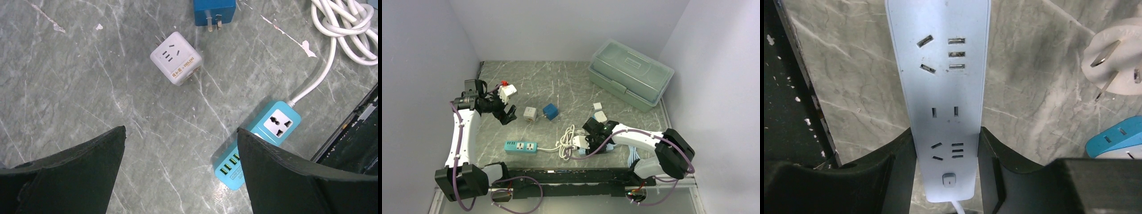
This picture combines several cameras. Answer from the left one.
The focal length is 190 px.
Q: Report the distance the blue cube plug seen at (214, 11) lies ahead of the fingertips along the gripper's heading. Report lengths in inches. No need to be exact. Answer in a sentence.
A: To be level with the blue cube plug seen at (214, 11), the gripper must still advance 8 inches.
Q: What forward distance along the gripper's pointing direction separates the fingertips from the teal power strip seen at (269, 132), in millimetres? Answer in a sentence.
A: Ignoring sideways offset, the teal power strip seen at (269, 132) is ahead of the fingertips along the gripper's axis by 79 millimetres.
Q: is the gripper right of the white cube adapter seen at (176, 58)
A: Yep.
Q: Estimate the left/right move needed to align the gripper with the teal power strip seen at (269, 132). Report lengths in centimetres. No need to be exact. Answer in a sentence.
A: For the fingers to line up with the teal power strip seen at (269, 132), the hand should shift 13 centimetres right.
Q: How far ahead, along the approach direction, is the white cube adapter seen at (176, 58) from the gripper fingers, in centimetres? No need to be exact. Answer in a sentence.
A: Only counting the approach direction, the white cube adapter seen at (176, 58) is forward of the fingertip plane by 15 centimetres.
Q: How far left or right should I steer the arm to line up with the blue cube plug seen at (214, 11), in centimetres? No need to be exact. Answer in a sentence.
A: The lateral shift required before the jaws line up with the blue cube plug seen at (214, 11) is 4 centimetres right.
